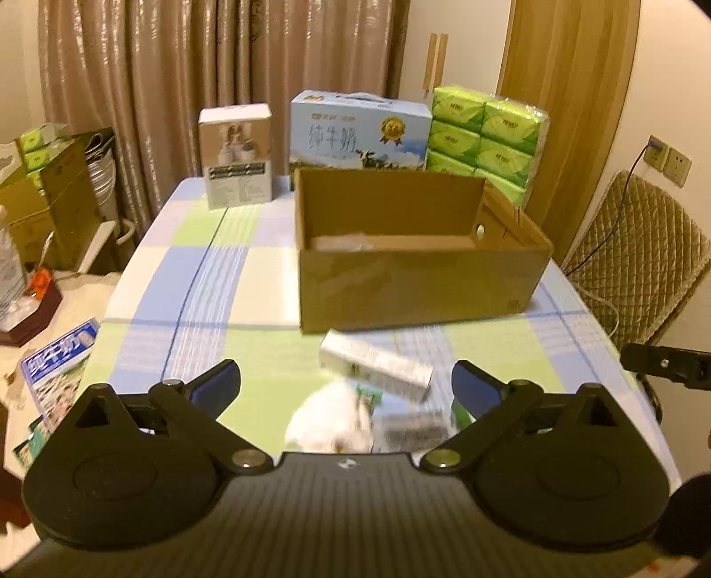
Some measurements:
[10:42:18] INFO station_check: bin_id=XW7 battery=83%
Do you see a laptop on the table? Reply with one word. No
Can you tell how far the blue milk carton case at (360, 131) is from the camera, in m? 0.590
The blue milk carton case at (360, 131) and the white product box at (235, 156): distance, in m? 0.239
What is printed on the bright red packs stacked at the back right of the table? The packs stacked there are green, not red.
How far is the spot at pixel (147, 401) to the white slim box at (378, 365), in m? 0.283
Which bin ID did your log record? Bin ID XW7
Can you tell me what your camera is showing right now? I see a table with a pastel checked cover holding an open cardboard box, a milk carton case, green packs and a few small items, with my black gripper in front and brown curtains behind.
